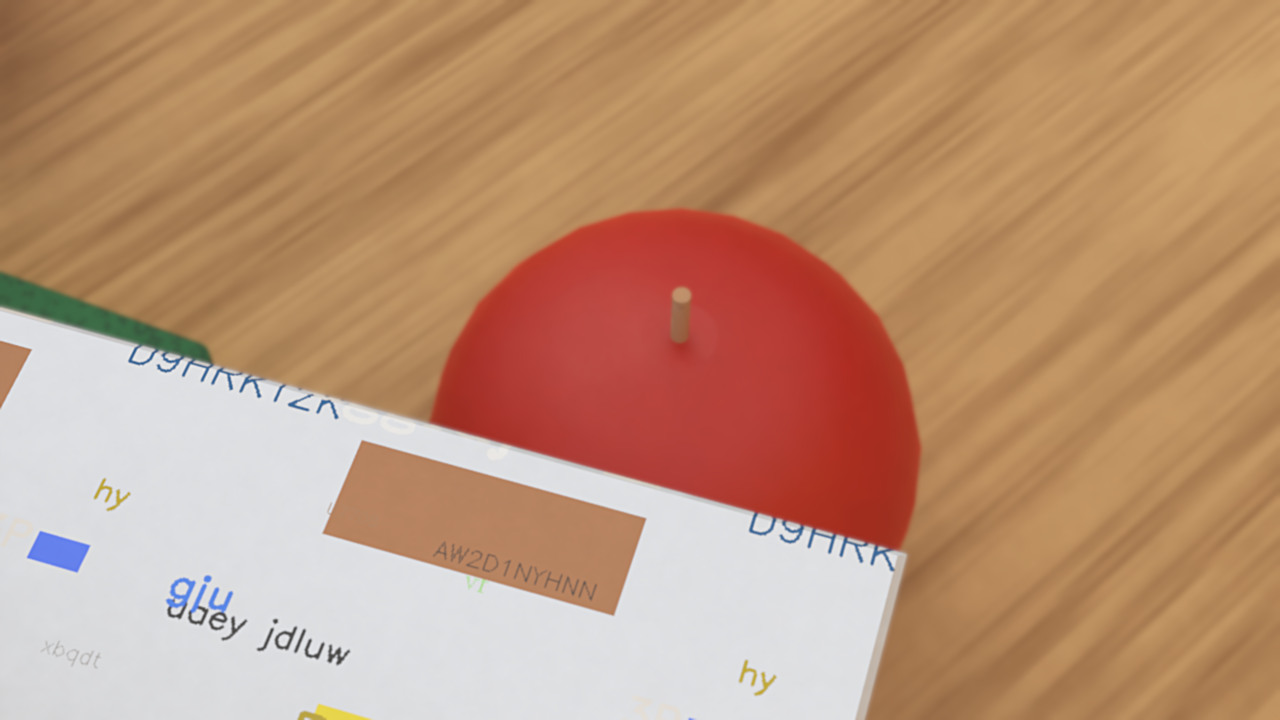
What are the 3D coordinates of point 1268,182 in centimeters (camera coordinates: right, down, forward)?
(11.6, -3.3, 37.9)

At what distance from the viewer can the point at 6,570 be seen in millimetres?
175

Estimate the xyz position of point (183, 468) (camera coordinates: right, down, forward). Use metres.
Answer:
(-0.040, 0.010, 0.180)

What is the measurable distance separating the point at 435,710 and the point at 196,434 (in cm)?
3.4

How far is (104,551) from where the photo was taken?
0.176m

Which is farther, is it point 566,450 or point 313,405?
point 566,450

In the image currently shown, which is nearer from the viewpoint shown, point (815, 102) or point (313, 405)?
point (313, 405)

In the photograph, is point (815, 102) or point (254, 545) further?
point (815, 102)

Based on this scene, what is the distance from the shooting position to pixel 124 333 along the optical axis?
1.072 feet

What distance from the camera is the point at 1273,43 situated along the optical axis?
396 mm

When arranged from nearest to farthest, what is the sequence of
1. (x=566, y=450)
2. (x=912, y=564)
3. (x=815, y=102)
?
(x=566, y=450) < (x=912, y=564) < (x=815, y=102)

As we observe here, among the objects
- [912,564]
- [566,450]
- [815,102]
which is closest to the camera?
[566,450]

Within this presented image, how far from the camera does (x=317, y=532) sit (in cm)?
17.7

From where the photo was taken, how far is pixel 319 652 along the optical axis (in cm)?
17.1

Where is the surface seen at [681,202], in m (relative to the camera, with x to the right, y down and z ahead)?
(0.008, -0.029, 0.375)

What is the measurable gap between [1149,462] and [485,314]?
12.3 cm

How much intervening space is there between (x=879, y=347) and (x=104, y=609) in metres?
0.147

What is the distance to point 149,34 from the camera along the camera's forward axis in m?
0.394

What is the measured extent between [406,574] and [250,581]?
13 millimetres

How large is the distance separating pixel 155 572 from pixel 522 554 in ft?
0.103

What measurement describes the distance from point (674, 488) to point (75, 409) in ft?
0.350

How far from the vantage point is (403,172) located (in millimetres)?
378

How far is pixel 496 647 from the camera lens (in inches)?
6.77
